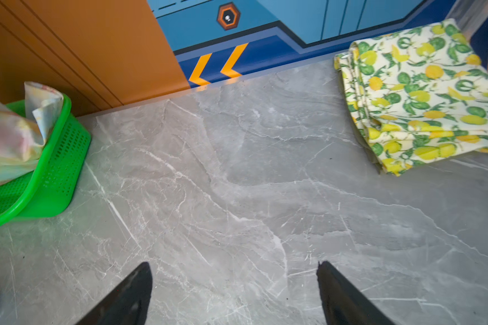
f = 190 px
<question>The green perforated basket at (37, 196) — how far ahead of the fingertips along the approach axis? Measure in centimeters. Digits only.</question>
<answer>21</answer>
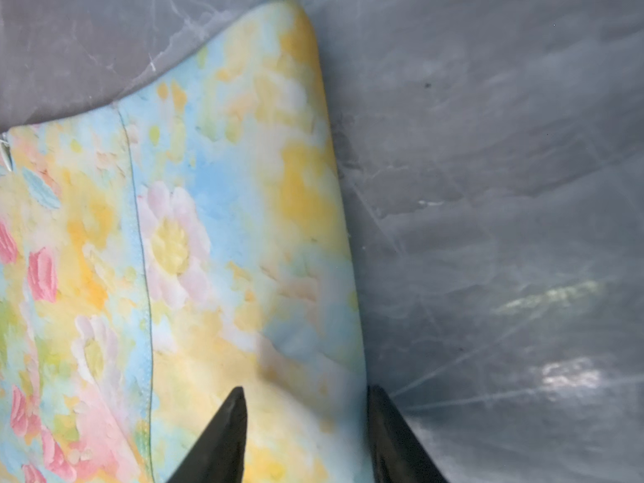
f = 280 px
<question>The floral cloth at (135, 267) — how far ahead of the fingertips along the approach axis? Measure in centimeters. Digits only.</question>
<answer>4</answer>
